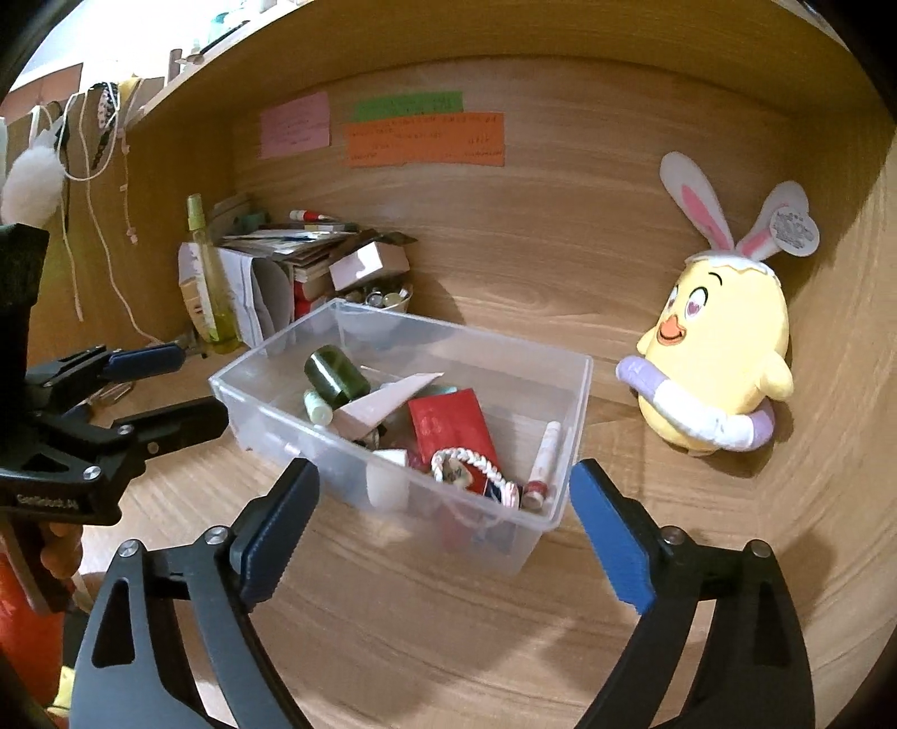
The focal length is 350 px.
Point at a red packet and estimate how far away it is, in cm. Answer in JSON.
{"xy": [447, 421], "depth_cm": 26.8}
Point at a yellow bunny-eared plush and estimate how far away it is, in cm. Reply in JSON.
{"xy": [717, 337], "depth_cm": 19.5}
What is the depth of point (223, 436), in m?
0.284
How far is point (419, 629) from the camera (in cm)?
15.8
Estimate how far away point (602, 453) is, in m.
0.270
